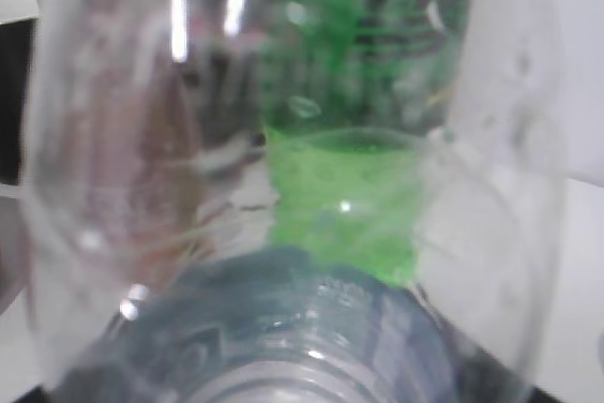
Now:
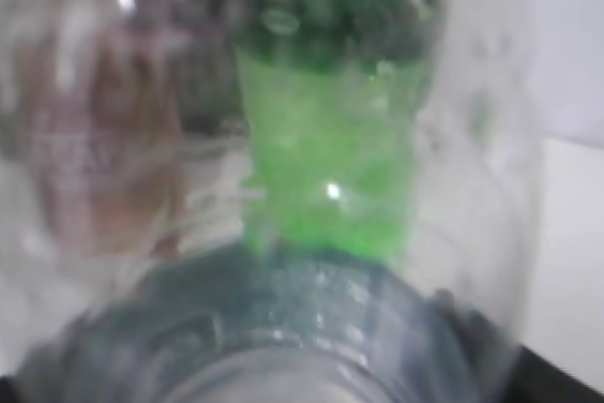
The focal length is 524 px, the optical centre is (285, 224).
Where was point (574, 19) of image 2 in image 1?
[578, 70]
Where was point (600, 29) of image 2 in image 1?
[602, 80]
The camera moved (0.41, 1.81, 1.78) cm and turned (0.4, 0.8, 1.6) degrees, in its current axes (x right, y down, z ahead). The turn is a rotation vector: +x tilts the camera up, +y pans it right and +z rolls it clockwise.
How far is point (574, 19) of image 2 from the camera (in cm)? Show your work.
Match in image 1: (578, 70)
Lens distortion: small
With the camera's turn undone = (578, 70) rotated by (-0.4, -0.8, -1.6) degrees = (564, 67)
Parallax in y = 67 - 19 = 48 px
Pixels from centre = 67 - 224 = -157 px
Depth = (focal length × move down - pixels from centre × move ahead) / parallax = (524 × 1.81 - (-157) × 1.78) / 48 = (948.44 - (-279.46)) / 48 = 1227.9 / 48 = 25.6 cm
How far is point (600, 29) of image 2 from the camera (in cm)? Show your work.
Match in image 1: (602, 80)
Lens distortion: small
With the camera's turn undone = (602, 80) rotated by (-0.4, -0.8, -1.6) degrees = (587, 76)
Parallax in y = 76 - 29 = 47 px
Pixels from centre = 76 - 224 = -148 px
Depth = (focal length × move down - pixels from centre × move ahead) / parallax = (524 × 1.81 - (-148) × 1.78) / 47 = (948.44 - (-263.44)) / 47 = 1211.88 / 47 = 25.8 cm
